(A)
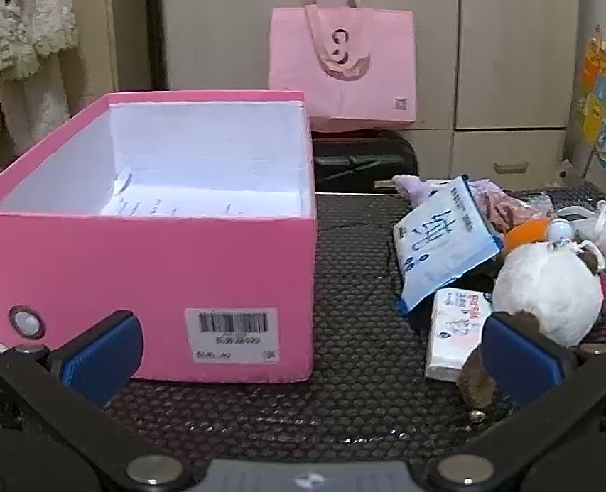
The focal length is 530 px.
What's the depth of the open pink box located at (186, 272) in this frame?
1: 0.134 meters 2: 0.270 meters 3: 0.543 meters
2
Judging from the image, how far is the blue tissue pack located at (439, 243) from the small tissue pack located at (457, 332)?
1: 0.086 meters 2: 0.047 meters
1
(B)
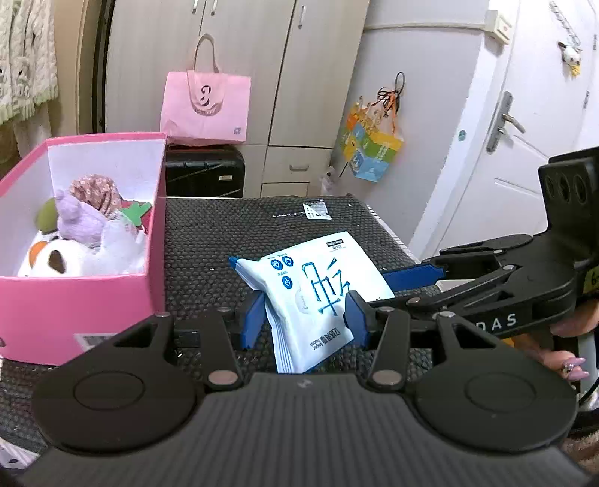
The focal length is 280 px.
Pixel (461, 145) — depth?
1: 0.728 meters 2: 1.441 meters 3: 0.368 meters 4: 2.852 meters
1
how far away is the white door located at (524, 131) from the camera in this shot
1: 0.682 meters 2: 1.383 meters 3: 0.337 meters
1
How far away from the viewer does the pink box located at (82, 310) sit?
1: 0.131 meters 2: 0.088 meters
1
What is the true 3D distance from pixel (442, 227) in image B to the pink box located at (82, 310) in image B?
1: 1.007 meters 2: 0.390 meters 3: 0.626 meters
1
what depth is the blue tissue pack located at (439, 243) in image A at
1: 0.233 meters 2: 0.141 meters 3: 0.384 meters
3
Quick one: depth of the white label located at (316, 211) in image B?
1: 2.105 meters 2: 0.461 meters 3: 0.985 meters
2
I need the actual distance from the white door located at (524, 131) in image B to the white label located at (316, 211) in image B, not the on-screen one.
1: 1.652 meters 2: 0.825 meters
2
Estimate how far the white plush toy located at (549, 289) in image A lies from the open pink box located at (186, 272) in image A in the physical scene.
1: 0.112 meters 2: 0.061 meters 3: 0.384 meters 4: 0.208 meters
4
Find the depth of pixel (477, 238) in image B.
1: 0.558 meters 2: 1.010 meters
2
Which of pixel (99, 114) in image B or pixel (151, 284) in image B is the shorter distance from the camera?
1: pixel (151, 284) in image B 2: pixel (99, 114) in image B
1
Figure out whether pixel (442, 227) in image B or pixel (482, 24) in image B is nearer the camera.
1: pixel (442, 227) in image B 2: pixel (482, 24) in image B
2
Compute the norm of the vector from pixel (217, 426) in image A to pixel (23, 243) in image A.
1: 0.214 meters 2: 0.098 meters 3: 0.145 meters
3
